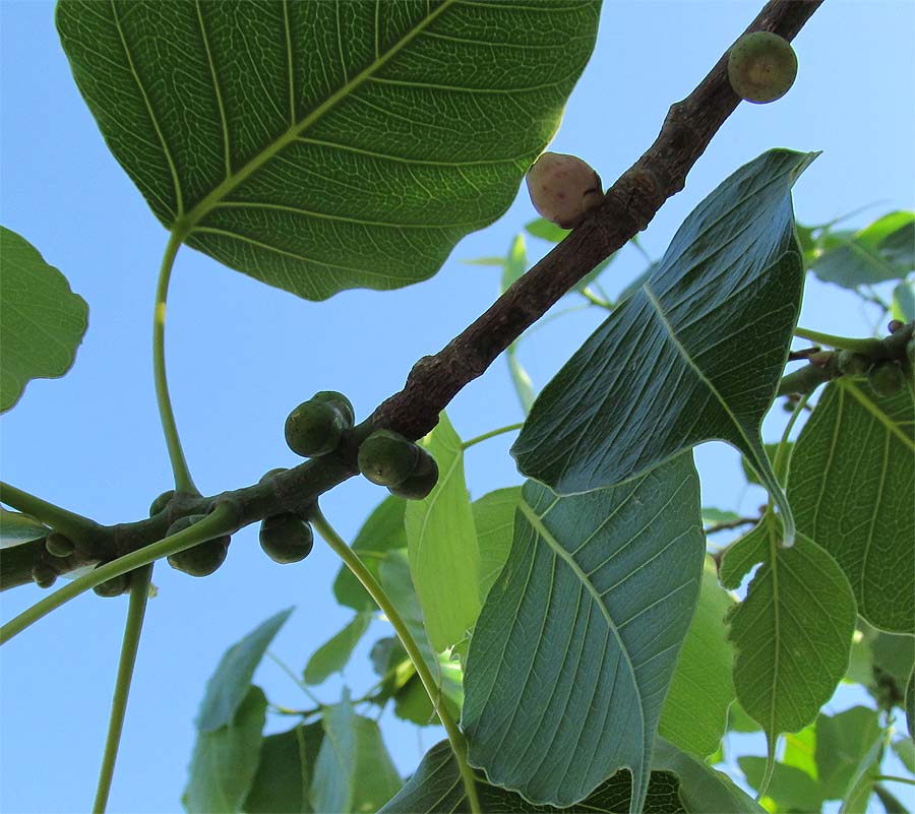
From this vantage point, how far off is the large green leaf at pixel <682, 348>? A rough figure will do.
21 centimeters.
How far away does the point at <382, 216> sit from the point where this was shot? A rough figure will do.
28 centimeters.
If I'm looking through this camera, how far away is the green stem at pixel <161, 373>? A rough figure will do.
27 centimeters.
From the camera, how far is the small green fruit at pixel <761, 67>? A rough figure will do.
23 centimeters.
